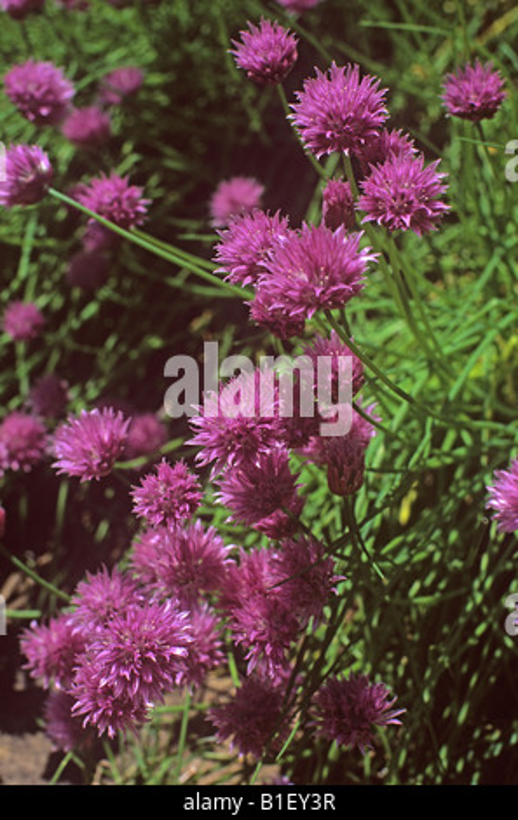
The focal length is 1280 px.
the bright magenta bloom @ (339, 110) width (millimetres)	30
